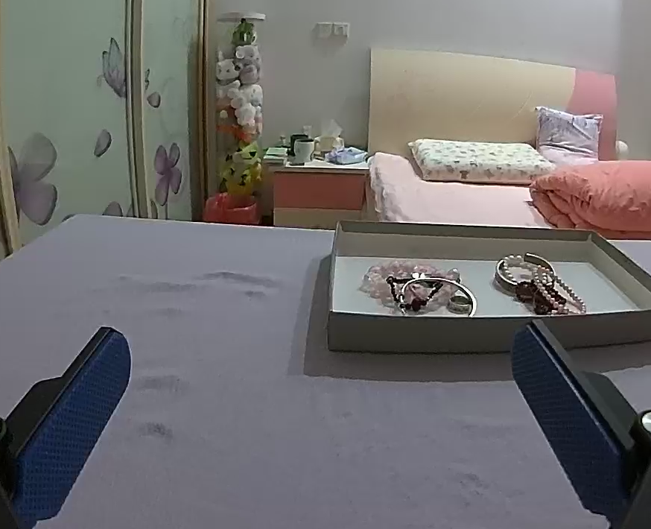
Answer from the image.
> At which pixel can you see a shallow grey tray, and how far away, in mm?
(486,337), 331 mm
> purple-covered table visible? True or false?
True.
